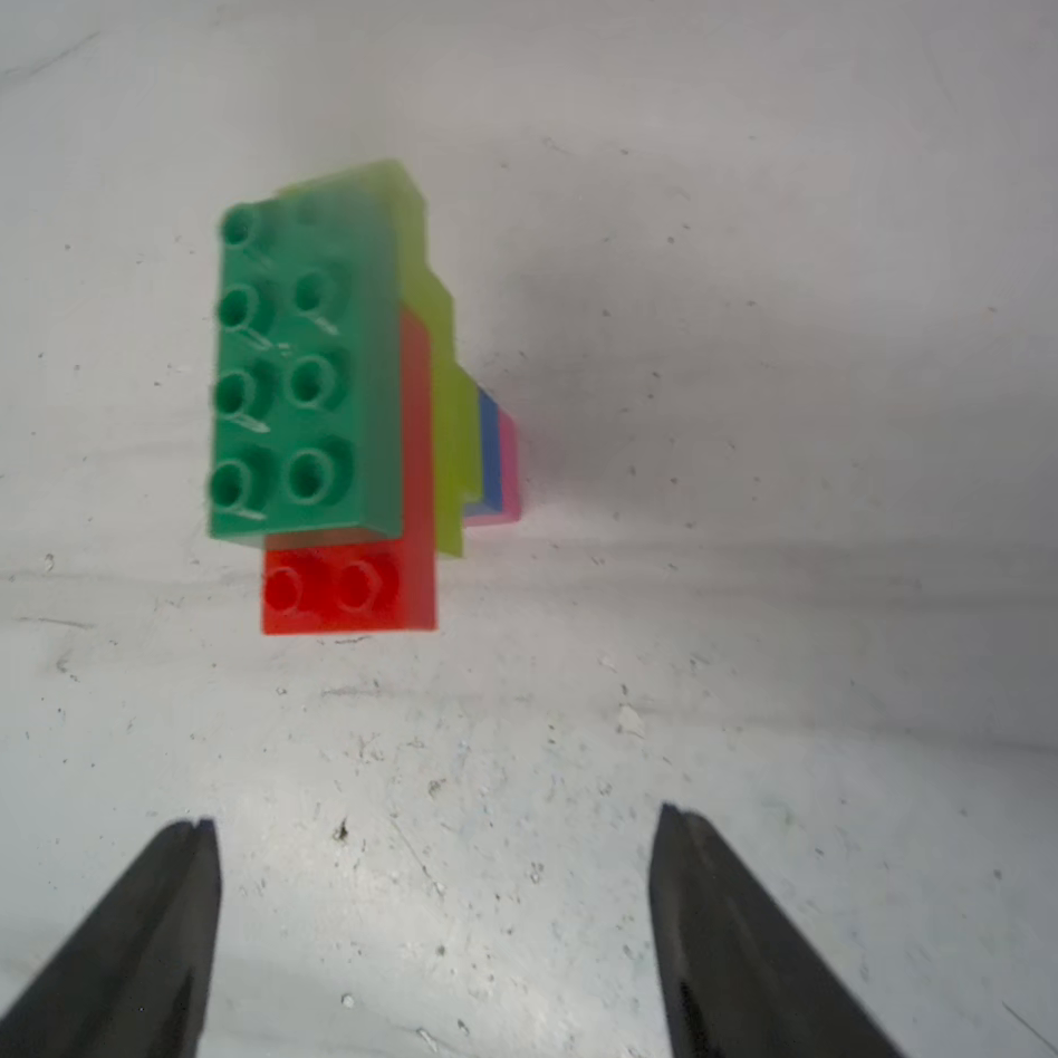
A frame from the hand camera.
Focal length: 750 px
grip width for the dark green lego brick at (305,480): 3.5 centimeters
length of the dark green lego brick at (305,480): 6.4 centimeters
